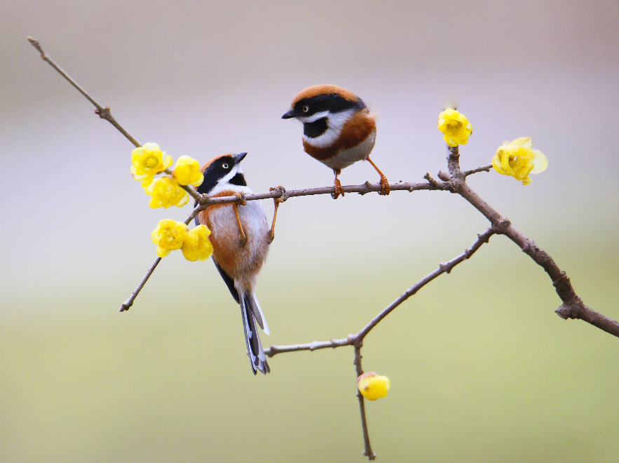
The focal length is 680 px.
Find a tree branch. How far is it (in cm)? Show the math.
Position in the image: (101, 111)
Opposite edges: (28, 39), (200, 199)
Apparent span = √((200 - 28)² + (199 - 39)²) = 235 px
Actual span ≈ 9.7 cm
Depth = focal length × actual span / apparent span = 680 × 9.7 / 235 = 28.1 cm
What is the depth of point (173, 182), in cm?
29.7
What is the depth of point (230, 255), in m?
0.49
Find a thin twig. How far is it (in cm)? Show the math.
Position in the image: (390, 306)
Opposite edges: (268, 355), (495, 233)
Apparent span = √((495 - 268)² + (355 - 233)²) = 258 px
Actual span ≈ 13.0 cm
Depth = focal length × actual span / apparent span = 680 × 13.0 / 258 = 34.3 cm
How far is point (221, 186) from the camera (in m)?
0.47
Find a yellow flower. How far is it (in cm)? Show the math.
Position in the image: (519, 160)
Opposite edges: (493, 157), (547, 163)
Apparent span = √((547 - 493)² + (163 - 157)²) = 54 px
Actual span ≈ 2.6 cm
Depth = focal length × actual span / apparent span = 680 × 2.6 / 54 = 32.7 cm
